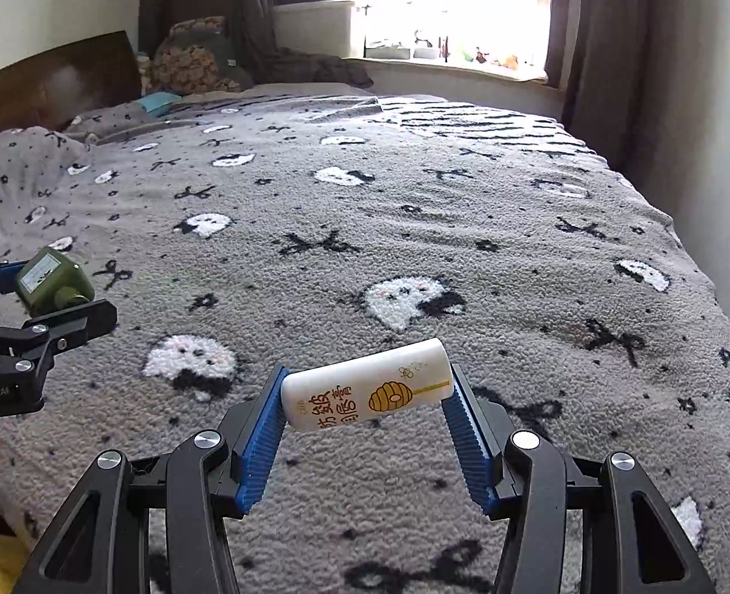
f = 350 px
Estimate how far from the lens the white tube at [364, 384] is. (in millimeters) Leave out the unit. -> 98
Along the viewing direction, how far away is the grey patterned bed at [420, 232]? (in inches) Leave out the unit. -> 16.6
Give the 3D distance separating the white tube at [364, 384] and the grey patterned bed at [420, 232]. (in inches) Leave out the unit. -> 13.7
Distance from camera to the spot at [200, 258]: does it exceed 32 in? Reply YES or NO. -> NO
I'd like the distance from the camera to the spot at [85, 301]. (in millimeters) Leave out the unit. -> 133
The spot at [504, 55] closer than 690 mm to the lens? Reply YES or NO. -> NO
